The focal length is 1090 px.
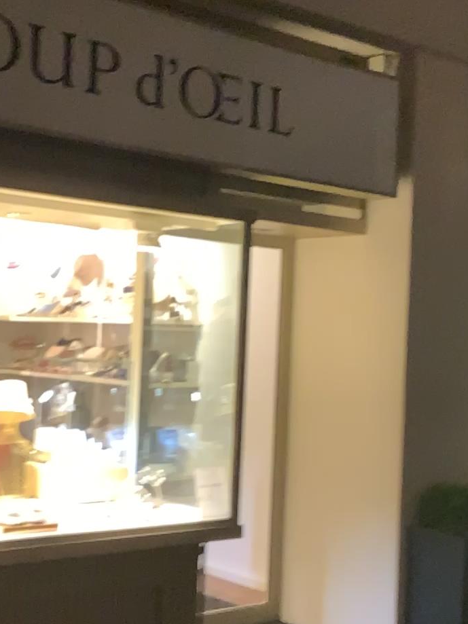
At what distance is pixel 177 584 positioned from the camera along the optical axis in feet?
15.7

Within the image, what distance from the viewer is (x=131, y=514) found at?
4595 mm

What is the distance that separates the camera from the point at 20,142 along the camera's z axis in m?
4.14

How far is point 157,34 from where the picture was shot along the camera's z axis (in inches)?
178

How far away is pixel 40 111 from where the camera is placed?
13.7ft

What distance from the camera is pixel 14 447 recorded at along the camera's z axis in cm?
493

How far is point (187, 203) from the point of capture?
475 cm
